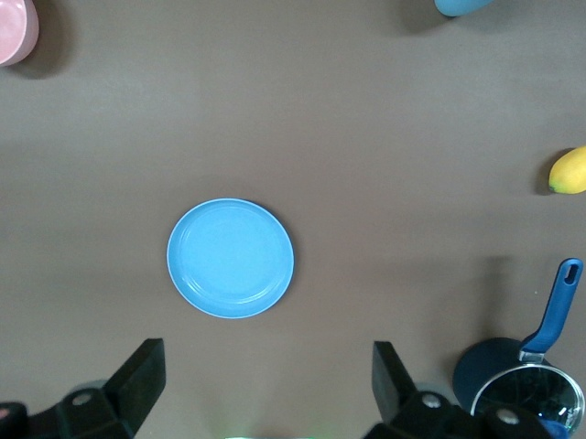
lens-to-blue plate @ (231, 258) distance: 572 mm
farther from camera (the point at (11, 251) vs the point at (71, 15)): the point at (11, 251)
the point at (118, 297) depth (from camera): 598 mm
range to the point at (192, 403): 645 mm
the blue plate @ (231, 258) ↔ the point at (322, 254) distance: 148 mm
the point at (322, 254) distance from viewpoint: 573 mm
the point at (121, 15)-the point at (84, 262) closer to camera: the point at (121, 15)
